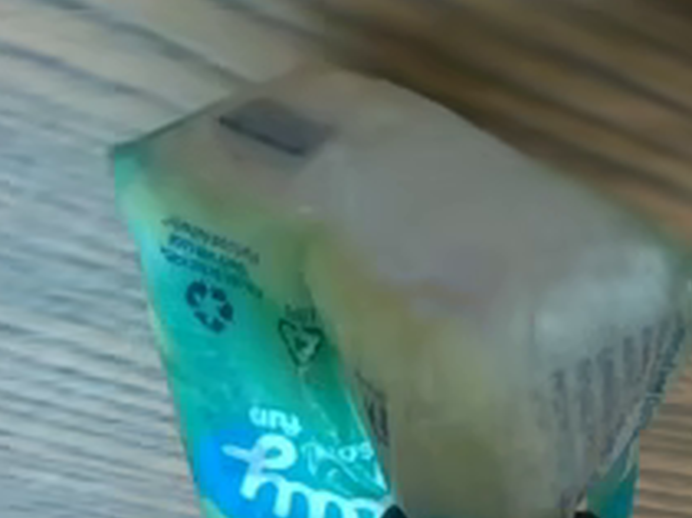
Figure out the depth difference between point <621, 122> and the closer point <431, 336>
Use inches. 2.6 inches
